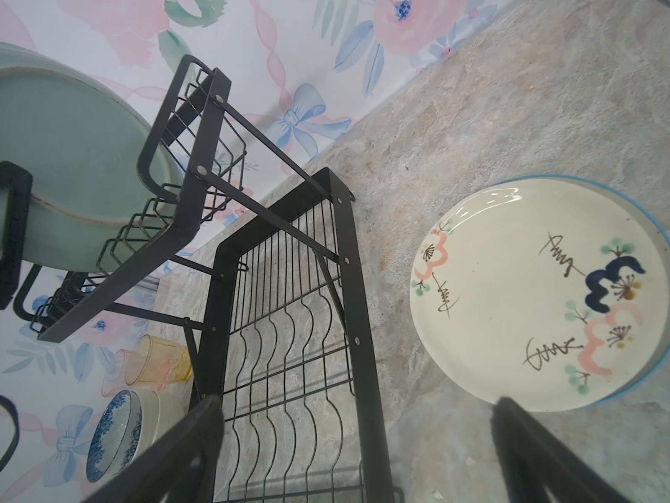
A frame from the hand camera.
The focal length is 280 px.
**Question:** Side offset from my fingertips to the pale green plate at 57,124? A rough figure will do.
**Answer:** 10 in to the left

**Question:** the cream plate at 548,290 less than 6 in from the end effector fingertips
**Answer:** no

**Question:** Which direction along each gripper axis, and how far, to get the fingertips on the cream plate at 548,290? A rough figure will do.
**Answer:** 7 in to the right, 2 in down and 6 in forward

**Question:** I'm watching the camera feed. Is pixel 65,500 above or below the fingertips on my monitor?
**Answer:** below

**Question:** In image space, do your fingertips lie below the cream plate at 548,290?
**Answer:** yes

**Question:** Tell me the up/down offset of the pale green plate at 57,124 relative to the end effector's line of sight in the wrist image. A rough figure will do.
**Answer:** 3 in up

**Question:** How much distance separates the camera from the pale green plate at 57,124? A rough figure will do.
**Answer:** 9 in

